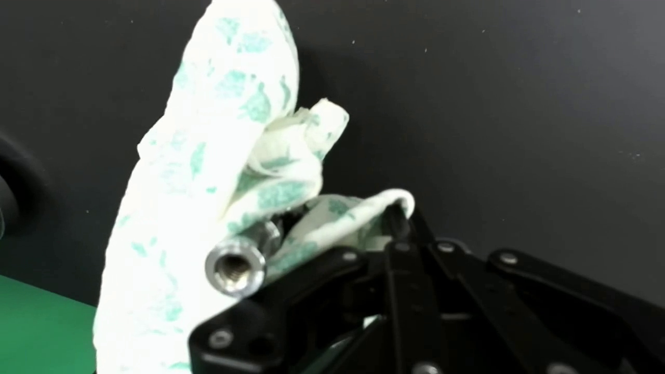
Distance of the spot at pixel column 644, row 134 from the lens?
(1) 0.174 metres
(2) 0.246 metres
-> 2
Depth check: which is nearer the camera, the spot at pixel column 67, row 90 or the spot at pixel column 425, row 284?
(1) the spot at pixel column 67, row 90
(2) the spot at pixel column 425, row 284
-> 2
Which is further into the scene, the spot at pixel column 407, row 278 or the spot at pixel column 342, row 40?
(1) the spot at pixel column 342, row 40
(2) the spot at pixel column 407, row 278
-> 1
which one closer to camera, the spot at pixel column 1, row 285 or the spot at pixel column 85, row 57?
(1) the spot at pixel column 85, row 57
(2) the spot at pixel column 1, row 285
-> 1
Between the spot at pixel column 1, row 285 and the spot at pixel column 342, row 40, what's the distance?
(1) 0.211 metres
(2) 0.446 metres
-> 2
